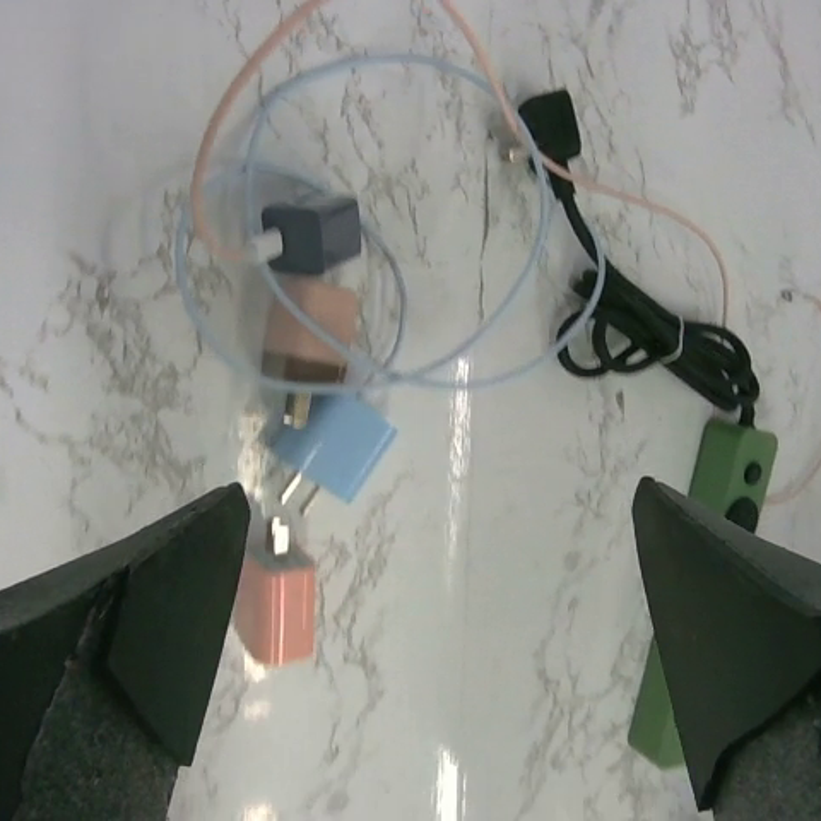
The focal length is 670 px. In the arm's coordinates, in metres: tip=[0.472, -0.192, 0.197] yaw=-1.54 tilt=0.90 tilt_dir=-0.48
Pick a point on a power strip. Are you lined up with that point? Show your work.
Power strip: pixel (734, 462)
Where the gripper would land, going straight down: (236, 412)
Offset right in the picture ~ 0.324 m
Offset up in the picture ~ -0.055 m
Picture right, in the arm's axes = (cos(yaw), sin(yaw)) = (cos(-1.54), sin(-1.54)) = (0.031, -1.000)
Picture up, in the arm's axes = (-sin(yaw), cos(yaw)) = (1.000, 0.031)
Move = offset right * picture right + offset up * picture up = 0.324 * (0.031, -1.000) + (-0.055) * (1.000, 0.031) = (-0.045, -0.326) m
Target = tip + move = (0.472, -0.192) + (-0.045, -0.326) = (0.427, -0.518) m
Distance to move = sqrt((-0.045)**2 + (-0.326)**2) = 0.329 m
Lined up (within 0.02 m)? 0.329 >= 0.02, so no
